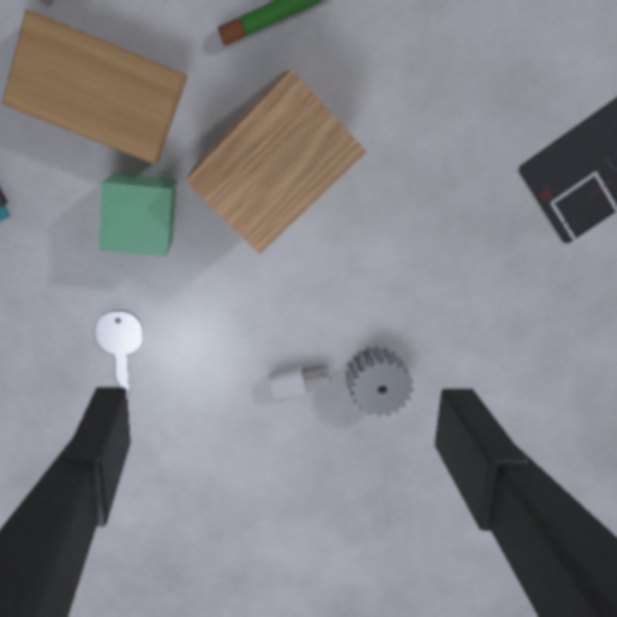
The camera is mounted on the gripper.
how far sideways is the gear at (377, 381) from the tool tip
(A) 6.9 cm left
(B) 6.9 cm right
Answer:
(B) 6.9 cm right
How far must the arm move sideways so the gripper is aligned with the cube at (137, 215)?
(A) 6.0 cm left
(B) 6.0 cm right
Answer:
(A) 6.0 cm left
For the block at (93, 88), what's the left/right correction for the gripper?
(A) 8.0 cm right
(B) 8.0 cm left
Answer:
(B) 8.0 cm left
